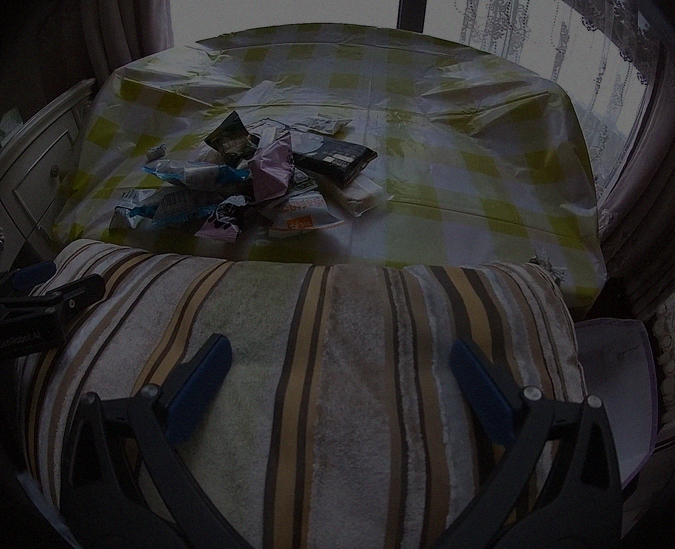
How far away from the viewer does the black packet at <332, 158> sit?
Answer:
The black packet at <332, 158> sits about 0.244 metres away.
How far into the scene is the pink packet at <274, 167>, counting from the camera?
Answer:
The camera is 0.193 metres from the pink packet at <274, 167>.
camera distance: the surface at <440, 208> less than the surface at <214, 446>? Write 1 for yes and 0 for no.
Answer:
0
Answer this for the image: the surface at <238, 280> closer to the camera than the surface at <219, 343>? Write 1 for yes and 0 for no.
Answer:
0
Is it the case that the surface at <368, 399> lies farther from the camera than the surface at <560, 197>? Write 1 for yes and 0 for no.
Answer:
0
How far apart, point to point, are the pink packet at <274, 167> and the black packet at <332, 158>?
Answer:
Roughly 0.073 metres in a straight line.
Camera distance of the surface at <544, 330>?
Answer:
Approximately 0.110 metres.
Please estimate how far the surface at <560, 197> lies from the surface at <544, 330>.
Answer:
Estimated: 0.285 metres.
